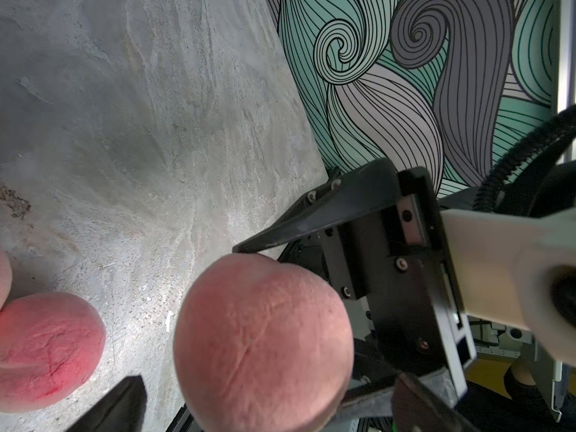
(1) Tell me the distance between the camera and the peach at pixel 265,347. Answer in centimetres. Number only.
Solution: 8.9
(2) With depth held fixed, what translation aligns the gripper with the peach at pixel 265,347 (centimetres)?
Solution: left: 0.1, up: 1.6
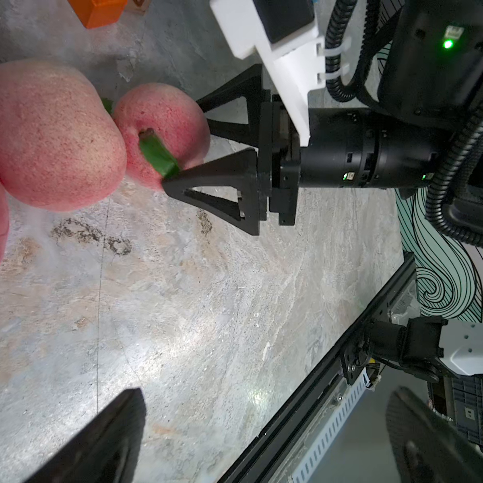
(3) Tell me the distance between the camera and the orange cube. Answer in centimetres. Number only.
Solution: 20.9
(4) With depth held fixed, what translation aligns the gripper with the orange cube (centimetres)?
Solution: left: 12.9, up: 14.2
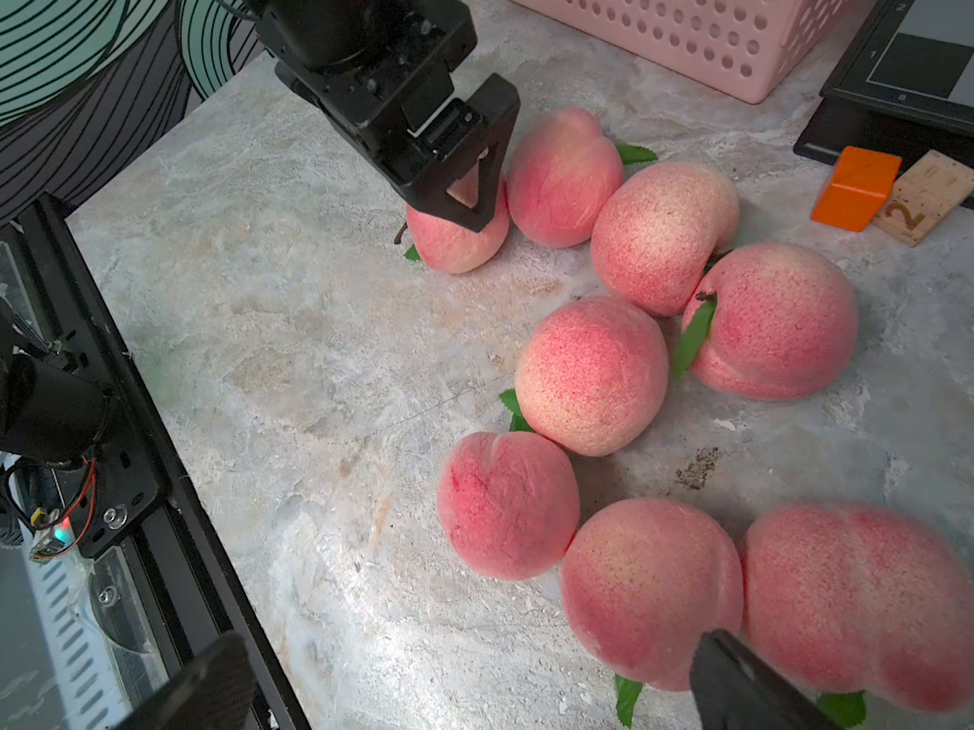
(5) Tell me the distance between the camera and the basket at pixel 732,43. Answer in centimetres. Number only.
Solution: 30.5
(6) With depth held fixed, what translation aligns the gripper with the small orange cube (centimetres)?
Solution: right: 22.2, up: 7.2
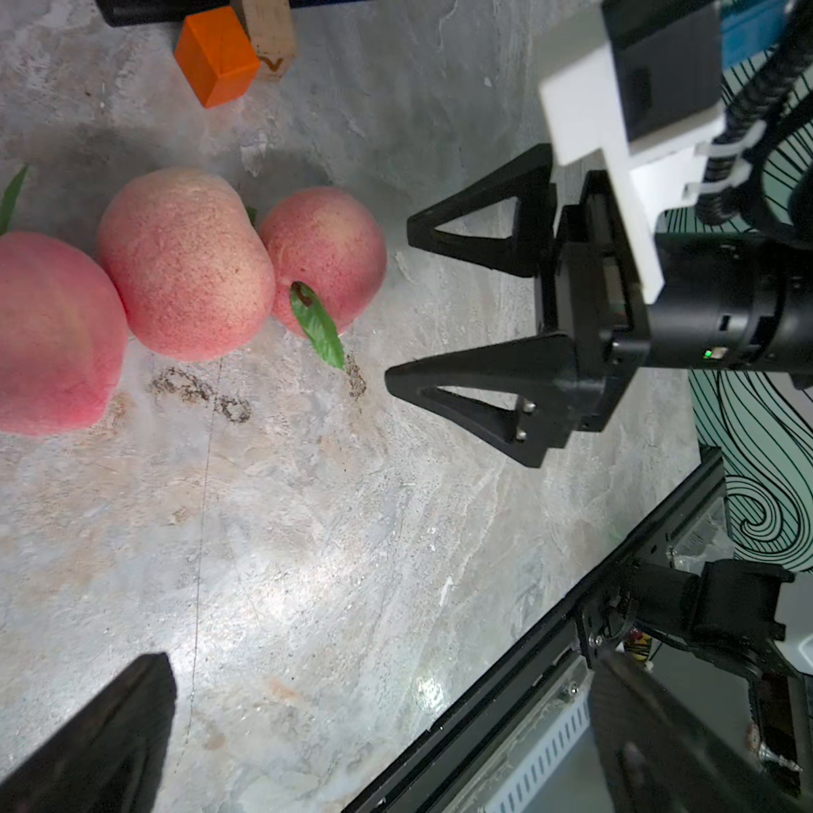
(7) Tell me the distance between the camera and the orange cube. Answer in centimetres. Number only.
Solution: 24.2
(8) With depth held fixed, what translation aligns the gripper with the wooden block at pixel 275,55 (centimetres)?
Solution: left: 5.8, up: 14.3
